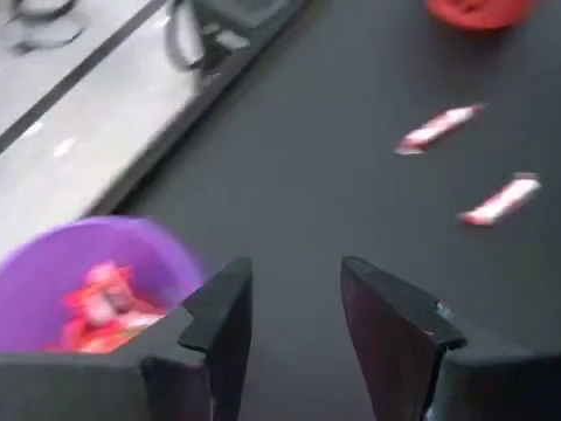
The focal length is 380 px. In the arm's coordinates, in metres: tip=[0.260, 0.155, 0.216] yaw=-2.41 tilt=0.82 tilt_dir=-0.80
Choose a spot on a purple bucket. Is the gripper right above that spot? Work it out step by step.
Purple bucket: pixel (19, 315)
Spot straight below the gripper: (287, 362)
Error right in the picture: about -0.176 m
Error up in the picture: about 0.020 m
Picture right, in the arm's axes = (cos(yaw), sin(yaw)) = (cos(-2.41), sin(-2.41)) = (-0.744, -0.668)
Picture up, in the arm's axes = (-sin(yaw), cos(yaw)) = (0.668, -0.744)
Move = error right * picture right + error up * picture up = -0.176 * (-0.744, -0.668) + 0.020 * (0.668, -0.744) = (0.144, 0.103) m
Target = tip + move = (0.260, 0.155) + (0.144, 0.103) = (0.404, 0.258) m
Length of the move = sqrt(0.144^2 + 0.103^2) = 0.177 m
Lined up (within 0.02 m)? 0.177 >= 0.02, so no
